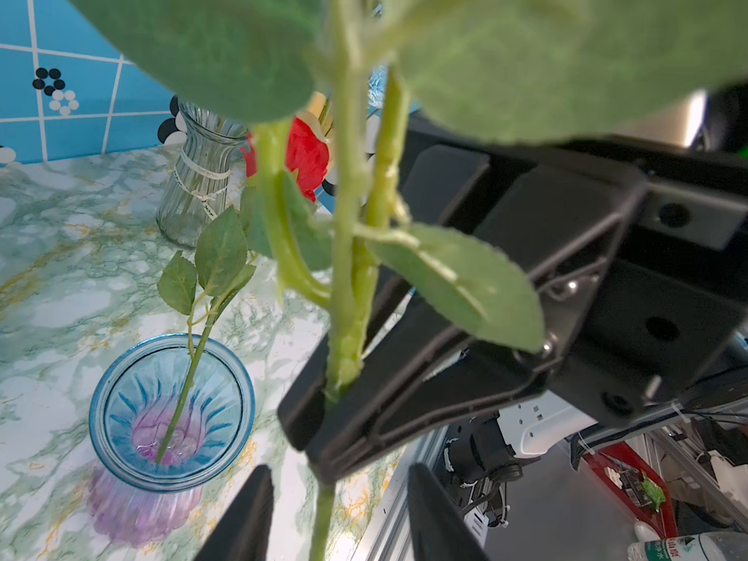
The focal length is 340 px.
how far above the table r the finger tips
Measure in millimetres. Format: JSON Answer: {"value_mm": 371}
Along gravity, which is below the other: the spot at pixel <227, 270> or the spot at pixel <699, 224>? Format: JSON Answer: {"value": "spot at pixel <227, 270>"}
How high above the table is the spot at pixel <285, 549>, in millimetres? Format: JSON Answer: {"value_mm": 0}
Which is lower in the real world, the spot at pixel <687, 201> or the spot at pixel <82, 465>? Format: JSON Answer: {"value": "spot at pixel <82, 465>"}
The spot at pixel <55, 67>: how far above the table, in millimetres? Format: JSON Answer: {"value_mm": 138}
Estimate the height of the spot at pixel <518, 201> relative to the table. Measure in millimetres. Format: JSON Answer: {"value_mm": 442}
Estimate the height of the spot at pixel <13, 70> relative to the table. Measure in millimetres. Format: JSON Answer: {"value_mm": 130}
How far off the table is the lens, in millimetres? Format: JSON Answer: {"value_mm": 463}
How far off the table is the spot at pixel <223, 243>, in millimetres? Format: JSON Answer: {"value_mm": 278}
